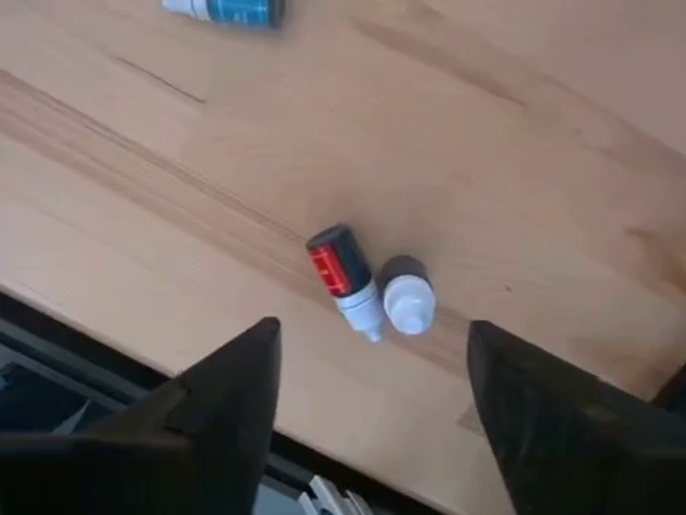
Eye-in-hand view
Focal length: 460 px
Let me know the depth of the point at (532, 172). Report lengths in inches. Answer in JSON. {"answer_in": 7.0}
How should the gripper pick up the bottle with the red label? Grip it gently across the sides of its body, taking care not to knock the bottle beside it.
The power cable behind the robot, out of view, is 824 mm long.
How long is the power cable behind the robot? 824 mm
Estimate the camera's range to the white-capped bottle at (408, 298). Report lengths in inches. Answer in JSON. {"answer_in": 6.6}
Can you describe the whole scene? Three small bottles with white tops are on a light wooden surface. Two are close together near the middle, one of them with a red and black label, and a third with a blue label is partly cut off at the top. Dark gripper fingers reach in from the bottom of the picture.
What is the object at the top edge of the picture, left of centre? A small bottle with a blue label
